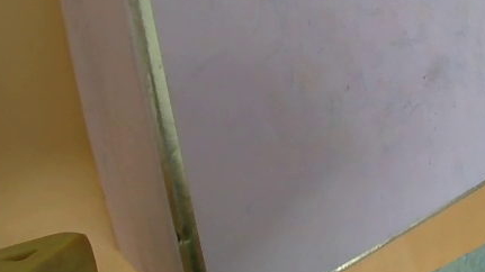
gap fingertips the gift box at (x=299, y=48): 0.046 meters
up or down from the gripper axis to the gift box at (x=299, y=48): up
